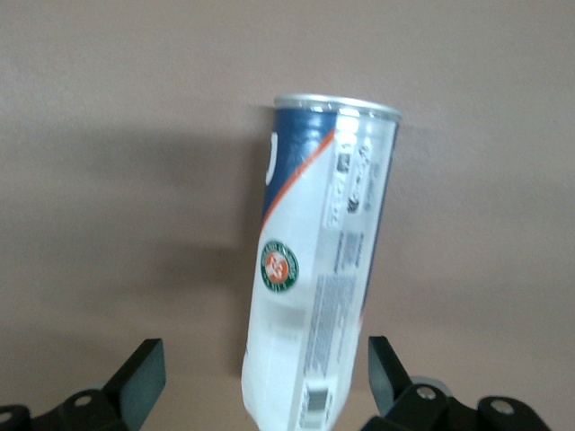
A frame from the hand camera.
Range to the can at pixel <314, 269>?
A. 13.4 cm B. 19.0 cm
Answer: B
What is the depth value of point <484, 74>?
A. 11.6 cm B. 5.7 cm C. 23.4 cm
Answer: C
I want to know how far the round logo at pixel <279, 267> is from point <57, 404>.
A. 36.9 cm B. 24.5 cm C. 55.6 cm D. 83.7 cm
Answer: B
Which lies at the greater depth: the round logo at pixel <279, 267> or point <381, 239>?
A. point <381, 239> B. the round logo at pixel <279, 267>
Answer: A
